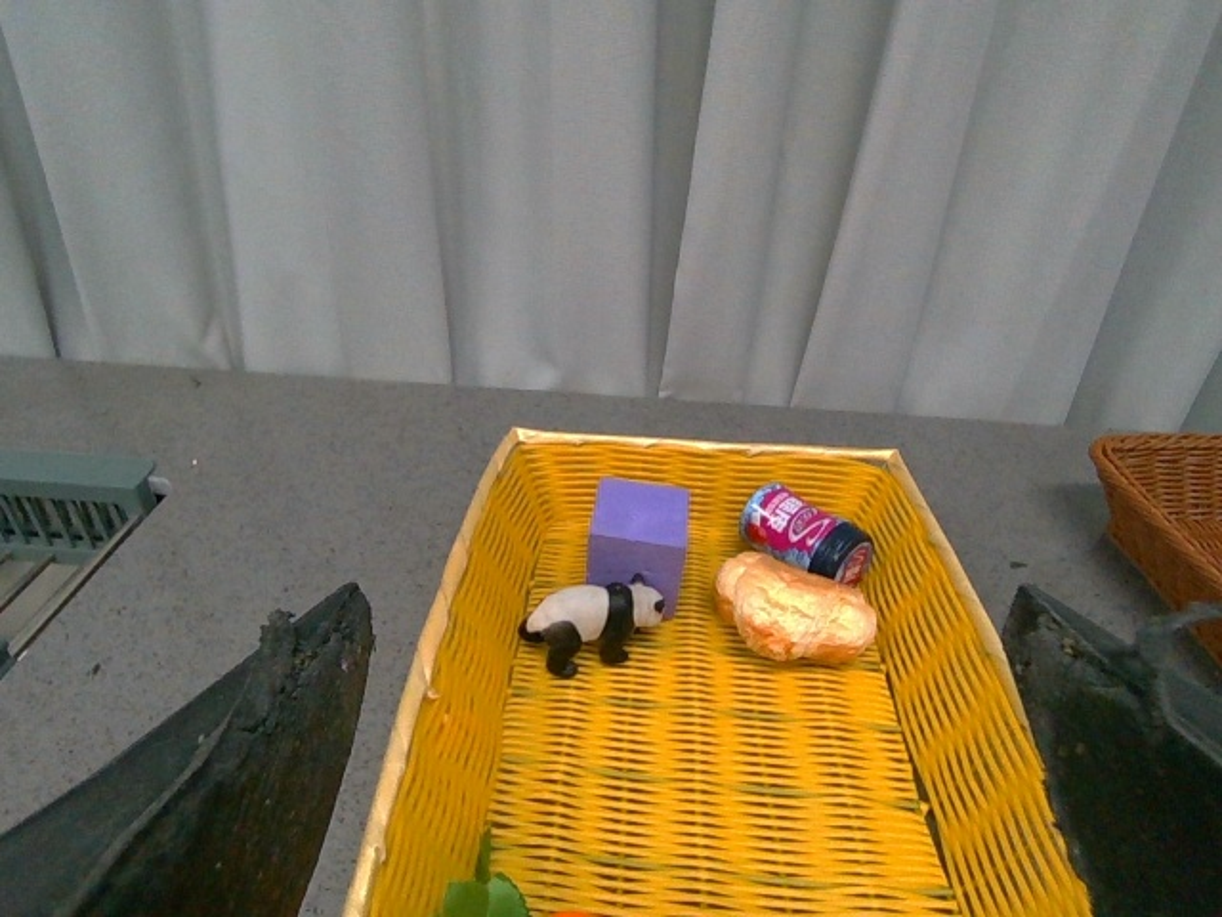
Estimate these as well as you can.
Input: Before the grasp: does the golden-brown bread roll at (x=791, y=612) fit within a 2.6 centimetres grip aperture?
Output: no
